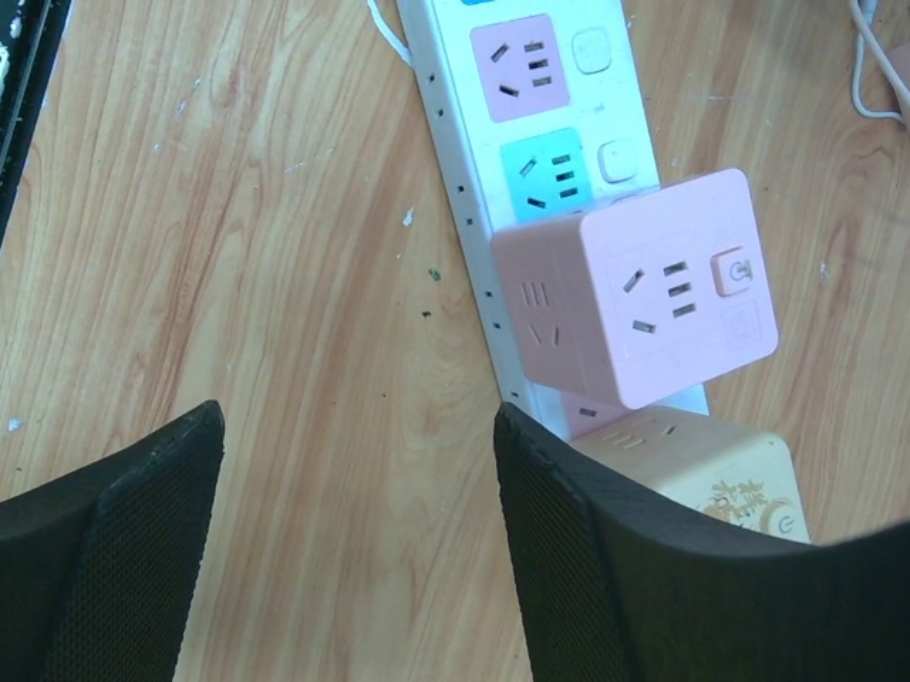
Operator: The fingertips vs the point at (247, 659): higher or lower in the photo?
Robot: higher
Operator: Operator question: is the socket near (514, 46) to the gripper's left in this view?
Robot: nope
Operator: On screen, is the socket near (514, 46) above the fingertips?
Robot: yep
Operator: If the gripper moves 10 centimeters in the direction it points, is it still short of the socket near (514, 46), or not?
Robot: yep
